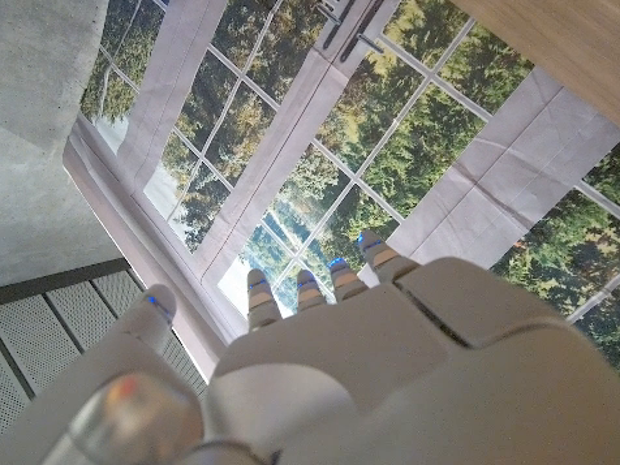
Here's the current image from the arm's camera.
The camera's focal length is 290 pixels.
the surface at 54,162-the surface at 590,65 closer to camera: The surface at 590,65
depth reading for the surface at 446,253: 51 centimeters
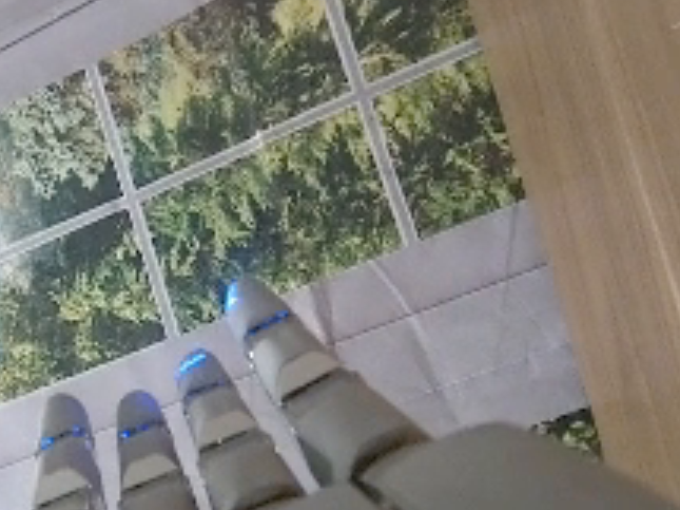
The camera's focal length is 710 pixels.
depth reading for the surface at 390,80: 62 centimeters
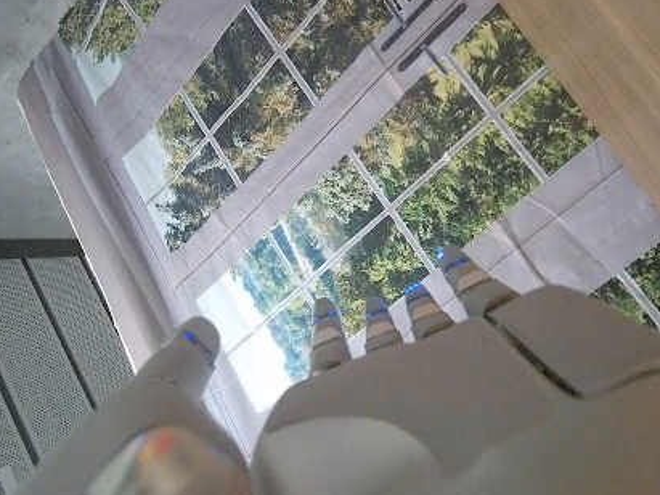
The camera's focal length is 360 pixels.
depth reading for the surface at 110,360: 143 centimeters
